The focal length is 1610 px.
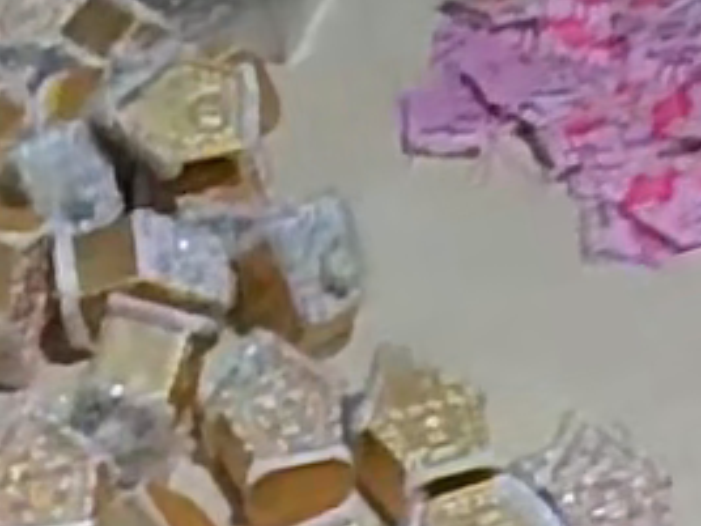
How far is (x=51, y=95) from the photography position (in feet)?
2.798

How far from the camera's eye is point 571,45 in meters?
0.976

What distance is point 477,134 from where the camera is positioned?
925 millimetres

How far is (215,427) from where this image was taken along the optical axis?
0.738 meters

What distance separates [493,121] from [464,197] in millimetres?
57

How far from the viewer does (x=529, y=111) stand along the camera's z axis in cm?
93.5

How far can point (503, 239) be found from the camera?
884 mm

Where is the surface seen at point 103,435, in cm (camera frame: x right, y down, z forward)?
(-11.2, 7.8, 72.0)

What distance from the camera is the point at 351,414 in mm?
737

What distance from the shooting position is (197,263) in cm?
78.7

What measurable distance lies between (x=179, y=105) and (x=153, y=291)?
0.102m

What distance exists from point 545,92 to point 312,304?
24.9 cm

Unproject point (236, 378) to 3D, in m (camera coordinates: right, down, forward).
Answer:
(-0.053, 0.054, 0.747)

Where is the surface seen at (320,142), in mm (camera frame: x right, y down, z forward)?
(-17, -68, 914)

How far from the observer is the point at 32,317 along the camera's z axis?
2.552 feet

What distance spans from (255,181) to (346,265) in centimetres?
8.7
